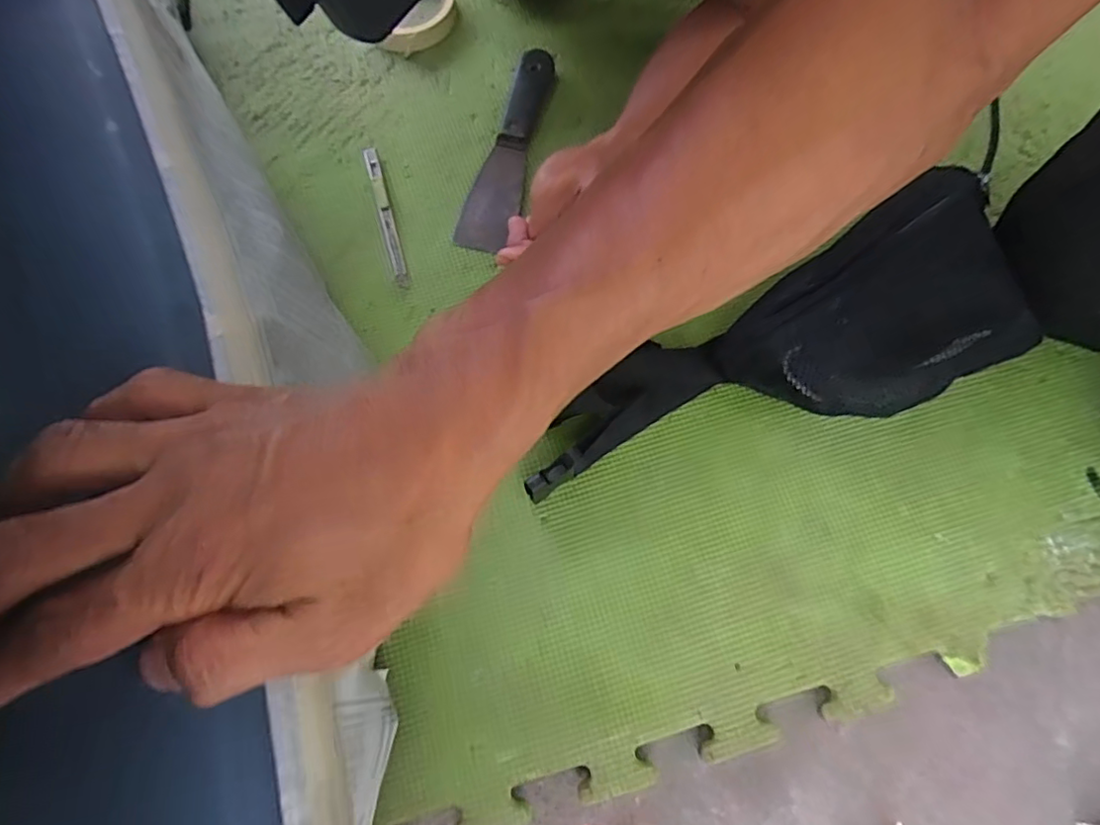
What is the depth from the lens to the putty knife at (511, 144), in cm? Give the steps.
Edges: (552, 56), (474, 250)
Physical span parallel to the image plane ≈ 17.7 cm
Apparent span = √((552 − 474)² + (250 − 56)²) = 209 px
Focal length ≈ 580 px
Distance = focal length × physical span / apparent span = 580 × 17.7 / 209 = 49.1 cm
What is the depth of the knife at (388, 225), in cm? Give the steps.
Edges: (368, 147), (403, 287)
Physical span parallel to the image plane ≈ 11.9 cm
Apparent span = √((403 − 368)² + (287 − 147)²) = 144 px
Distance = focal length × physical span / apparent span = 580 × 11.9 / 144 = 47.9 cm
